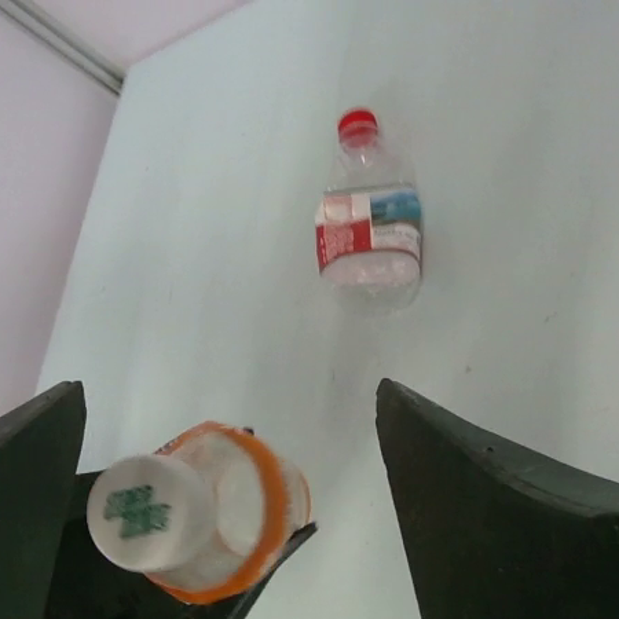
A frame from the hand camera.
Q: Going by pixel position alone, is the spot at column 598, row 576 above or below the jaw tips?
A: below
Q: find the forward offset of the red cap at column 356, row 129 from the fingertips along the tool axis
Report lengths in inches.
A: 13.0 inches
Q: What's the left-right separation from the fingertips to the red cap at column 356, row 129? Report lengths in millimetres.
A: 104 millimetres right
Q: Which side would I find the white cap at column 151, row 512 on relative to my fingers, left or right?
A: left
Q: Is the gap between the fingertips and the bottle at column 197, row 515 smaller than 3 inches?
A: yes
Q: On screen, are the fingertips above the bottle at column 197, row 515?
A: yes
